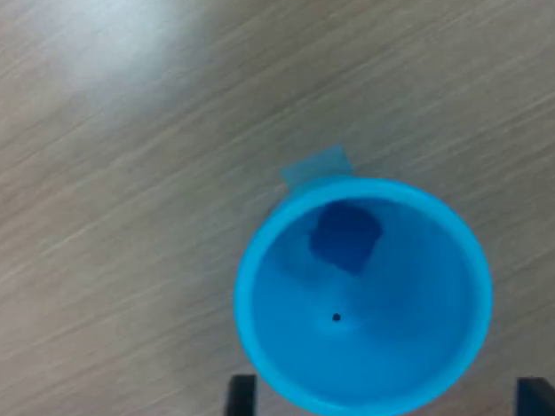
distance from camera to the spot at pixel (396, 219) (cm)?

26.9

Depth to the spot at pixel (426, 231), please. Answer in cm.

24.4

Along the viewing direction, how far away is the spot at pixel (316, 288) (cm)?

28.1

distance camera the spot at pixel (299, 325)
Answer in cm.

27.3

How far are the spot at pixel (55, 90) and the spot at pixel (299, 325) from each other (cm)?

16.7

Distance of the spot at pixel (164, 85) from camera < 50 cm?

yes

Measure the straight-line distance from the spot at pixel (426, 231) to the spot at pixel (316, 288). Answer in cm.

6.7

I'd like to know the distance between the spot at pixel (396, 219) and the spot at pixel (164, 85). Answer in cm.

13.1

